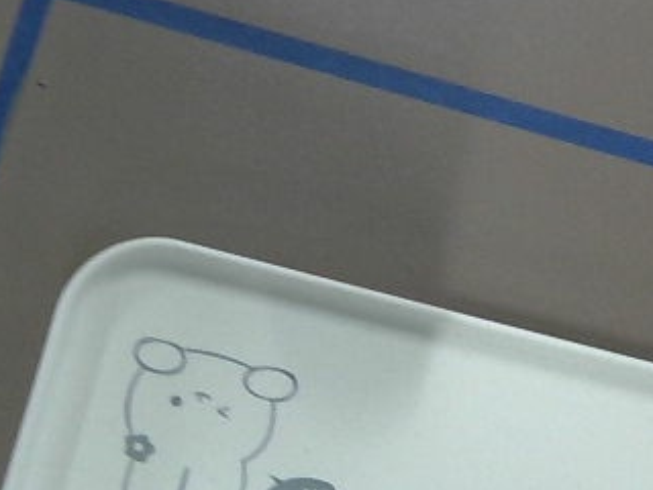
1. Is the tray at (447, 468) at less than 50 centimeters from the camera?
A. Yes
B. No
A.
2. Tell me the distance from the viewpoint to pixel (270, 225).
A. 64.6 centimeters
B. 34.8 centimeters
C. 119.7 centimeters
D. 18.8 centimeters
B.
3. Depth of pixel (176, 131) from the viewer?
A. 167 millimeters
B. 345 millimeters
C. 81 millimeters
B.
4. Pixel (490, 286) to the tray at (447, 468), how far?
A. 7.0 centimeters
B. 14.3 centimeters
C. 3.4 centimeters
A.
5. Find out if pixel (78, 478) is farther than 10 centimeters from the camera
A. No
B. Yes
B.
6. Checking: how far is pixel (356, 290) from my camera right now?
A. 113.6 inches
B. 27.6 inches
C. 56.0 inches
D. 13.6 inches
D.
